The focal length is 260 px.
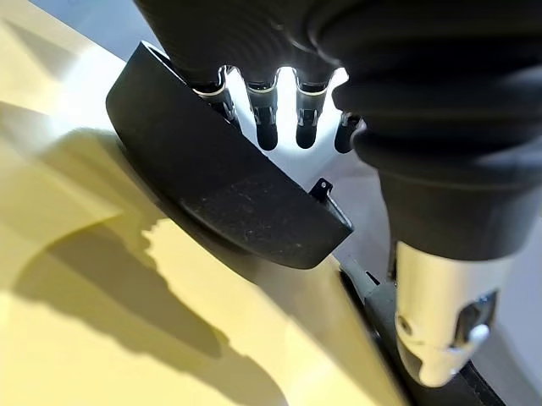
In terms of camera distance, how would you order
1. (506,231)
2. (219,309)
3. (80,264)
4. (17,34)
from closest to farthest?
(506,231)
(80,264)
(219,309)
(17,34)

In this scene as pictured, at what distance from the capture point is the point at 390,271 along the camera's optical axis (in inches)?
3.03

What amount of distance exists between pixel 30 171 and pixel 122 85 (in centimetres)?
6.9

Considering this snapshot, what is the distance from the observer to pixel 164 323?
81 millimetres

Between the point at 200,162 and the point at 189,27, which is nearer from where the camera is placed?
the point at 189,27

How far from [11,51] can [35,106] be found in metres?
0.06

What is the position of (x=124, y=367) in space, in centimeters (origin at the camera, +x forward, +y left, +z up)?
(6.2, 3.6, -3.5)

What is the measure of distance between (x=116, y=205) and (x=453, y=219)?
11.5 centimetres

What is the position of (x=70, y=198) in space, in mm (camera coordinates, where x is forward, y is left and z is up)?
(92, 71, 7)

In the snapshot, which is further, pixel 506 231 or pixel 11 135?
pixel 11 135

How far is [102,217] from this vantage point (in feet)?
0.32

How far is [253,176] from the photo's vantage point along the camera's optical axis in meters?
0.12

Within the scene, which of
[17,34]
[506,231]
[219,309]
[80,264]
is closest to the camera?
[506,231]

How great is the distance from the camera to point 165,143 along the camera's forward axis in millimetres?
123

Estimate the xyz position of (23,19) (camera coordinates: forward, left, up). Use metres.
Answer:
(0.199, 0.196, 0.154)

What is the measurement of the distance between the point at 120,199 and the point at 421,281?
0.379ft

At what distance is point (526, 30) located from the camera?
39mm

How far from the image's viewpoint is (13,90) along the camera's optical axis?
0.12 m

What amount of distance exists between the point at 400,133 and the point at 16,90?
0.525 ft

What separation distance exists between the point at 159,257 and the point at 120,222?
2.0 centimetres

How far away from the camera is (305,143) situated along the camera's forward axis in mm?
196

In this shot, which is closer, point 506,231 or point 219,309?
point 506,231

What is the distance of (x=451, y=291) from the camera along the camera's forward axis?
0.06 metres
